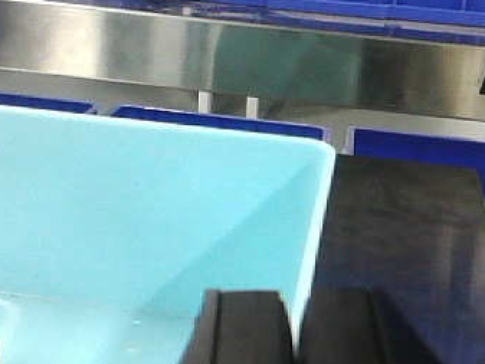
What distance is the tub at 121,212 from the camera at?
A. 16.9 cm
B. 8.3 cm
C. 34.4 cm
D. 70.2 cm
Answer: C
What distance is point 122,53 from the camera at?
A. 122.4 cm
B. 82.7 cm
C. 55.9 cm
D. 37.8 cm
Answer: C
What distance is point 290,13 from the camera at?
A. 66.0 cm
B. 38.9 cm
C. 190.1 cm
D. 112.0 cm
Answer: A
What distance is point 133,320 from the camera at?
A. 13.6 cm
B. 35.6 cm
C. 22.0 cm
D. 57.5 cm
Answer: B
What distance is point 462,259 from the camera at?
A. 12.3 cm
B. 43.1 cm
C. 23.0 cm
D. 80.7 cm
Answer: B
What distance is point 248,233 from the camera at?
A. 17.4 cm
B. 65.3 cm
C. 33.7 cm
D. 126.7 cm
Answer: C
